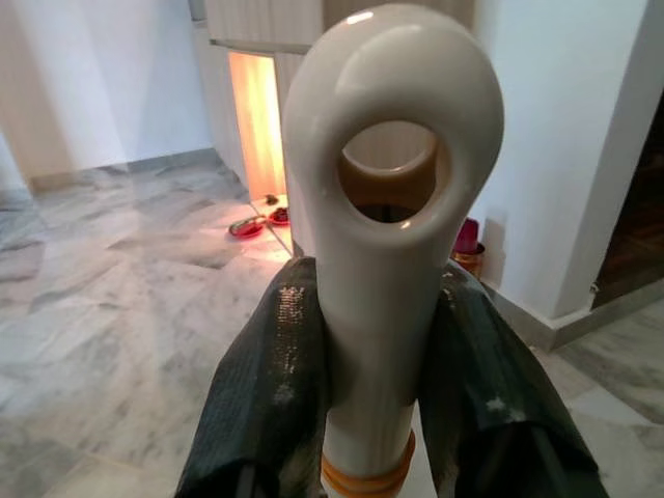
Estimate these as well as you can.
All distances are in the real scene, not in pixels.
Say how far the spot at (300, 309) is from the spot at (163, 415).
42.7 in

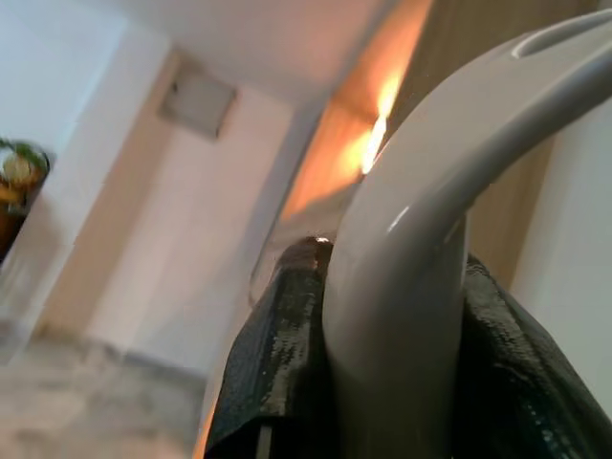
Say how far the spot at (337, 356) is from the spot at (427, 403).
0.6 in

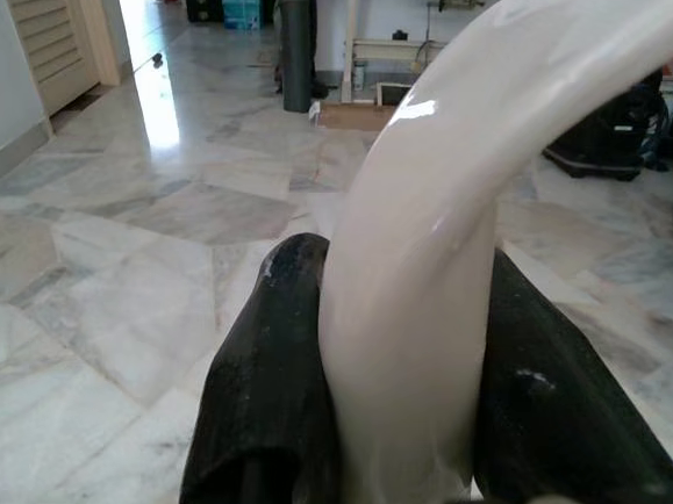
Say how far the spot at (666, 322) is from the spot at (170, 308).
43.6 in

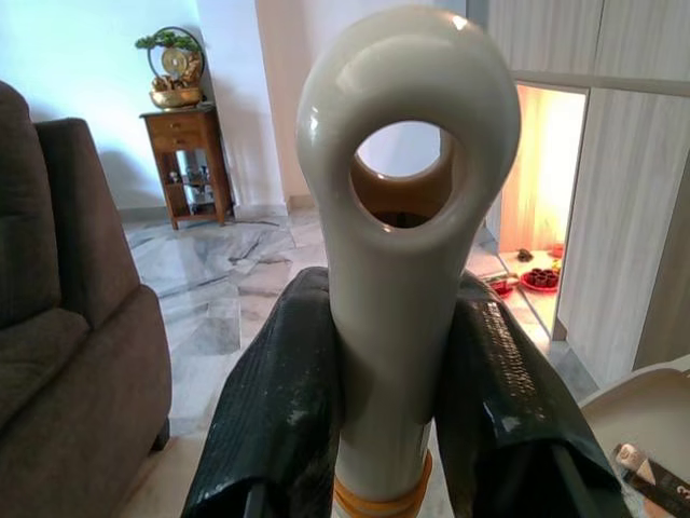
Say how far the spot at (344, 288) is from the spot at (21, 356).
35.3 in

